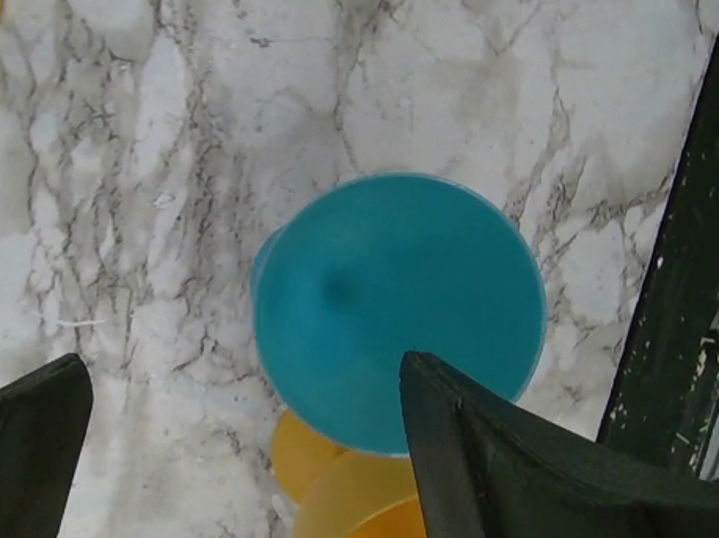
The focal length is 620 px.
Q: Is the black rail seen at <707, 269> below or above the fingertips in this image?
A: above
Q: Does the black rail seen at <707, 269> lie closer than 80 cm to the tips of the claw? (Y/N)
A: Y
